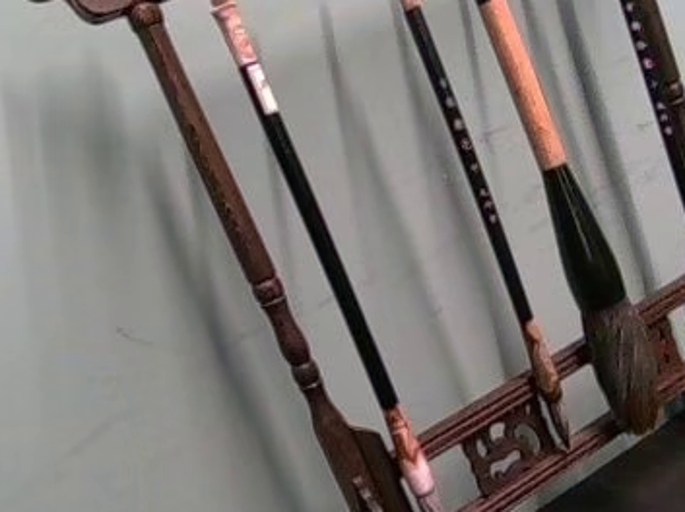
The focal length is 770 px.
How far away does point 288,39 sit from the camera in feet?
1.233

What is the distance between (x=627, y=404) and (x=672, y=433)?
0.131 m

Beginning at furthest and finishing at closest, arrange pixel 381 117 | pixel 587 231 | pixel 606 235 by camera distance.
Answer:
pixel 606 235, pixel 381 117, pixel 587 231

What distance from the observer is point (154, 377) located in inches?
14.68

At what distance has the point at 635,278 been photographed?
0.454 m

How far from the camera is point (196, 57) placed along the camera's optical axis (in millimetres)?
364

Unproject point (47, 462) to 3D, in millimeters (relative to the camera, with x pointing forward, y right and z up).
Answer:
(361, -140, -98)

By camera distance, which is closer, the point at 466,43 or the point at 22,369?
the point at 22,369

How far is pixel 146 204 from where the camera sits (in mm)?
364

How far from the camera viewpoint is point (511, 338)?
0.433 m

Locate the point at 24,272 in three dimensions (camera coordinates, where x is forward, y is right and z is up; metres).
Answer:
(0.350, -0.144, -0.008)

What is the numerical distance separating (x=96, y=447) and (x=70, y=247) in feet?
0.318

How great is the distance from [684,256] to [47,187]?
0.364 m

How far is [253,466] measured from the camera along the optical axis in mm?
393

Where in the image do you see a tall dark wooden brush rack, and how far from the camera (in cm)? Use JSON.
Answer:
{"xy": [361, 462], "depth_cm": 31.1}

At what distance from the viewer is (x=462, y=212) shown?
416 millimetres

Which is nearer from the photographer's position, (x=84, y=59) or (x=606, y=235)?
(x=84, y=59)

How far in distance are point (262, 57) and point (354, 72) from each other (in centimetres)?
4.6
